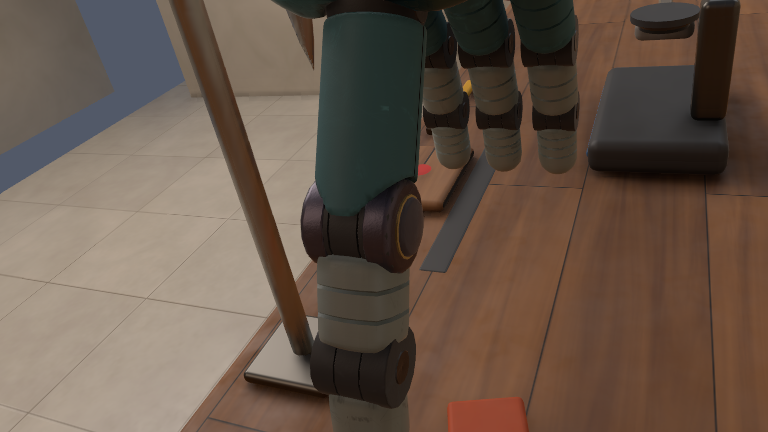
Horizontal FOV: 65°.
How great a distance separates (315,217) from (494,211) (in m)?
0.468

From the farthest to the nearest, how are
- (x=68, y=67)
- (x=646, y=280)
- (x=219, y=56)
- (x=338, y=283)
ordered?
(x=68, y=67) > (x=646, y=280) > (x=219, y=56) > (x=338, y=283)

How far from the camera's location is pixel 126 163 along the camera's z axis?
10.360 ft

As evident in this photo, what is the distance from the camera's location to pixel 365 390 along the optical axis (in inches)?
8.63

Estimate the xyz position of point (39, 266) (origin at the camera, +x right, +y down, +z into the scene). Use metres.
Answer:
(-1.374, 0.201, 2.407)

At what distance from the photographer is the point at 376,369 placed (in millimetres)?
216

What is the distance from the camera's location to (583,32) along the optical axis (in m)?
1.104

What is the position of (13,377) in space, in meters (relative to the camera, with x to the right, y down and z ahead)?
(-1.140, 0.497, 1.857)

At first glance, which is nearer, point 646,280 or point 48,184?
point 646,280

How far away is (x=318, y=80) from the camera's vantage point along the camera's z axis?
3.465m

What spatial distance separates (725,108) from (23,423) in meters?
1.853

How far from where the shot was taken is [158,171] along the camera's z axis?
2996 millimetres

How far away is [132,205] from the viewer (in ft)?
8.937

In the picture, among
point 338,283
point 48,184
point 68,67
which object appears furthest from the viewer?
point 68,67

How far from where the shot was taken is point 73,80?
13.259ft

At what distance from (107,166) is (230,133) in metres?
3.090

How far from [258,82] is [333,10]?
3581mm

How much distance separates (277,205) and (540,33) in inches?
87.80

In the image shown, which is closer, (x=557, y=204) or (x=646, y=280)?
(x=646, y=280)

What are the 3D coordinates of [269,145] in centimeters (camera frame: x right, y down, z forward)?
(-57.4, -35.3, 302.4)

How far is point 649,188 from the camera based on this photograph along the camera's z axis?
0.643 m

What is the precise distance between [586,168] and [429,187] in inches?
7.23

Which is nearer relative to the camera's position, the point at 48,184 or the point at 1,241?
the point at 1,241
